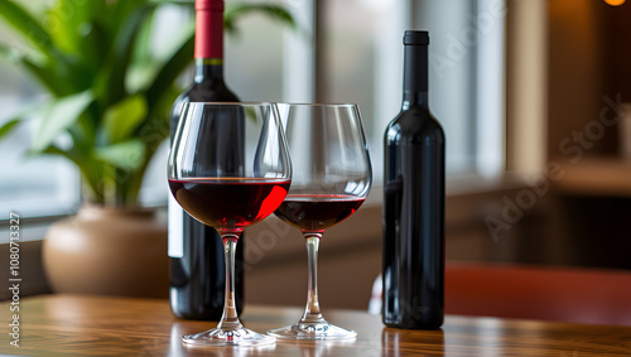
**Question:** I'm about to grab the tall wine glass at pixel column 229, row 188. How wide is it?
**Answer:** Roughly 0.10 m.

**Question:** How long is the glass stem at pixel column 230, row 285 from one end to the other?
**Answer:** Roughly 0.08 m.

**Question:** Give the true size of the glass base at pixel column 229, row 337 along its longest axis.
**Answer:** Roughly 0.08 m.

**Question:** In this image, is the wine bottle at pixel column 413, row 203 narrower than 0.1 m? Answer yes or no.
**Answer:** Yes.

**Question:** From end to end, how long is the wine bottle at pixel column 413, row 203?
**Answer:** Roughly 0.29 m.

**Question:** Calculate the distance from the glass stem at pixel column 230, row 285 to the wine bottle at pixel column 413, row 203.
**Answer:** Roughly 0.20 m.

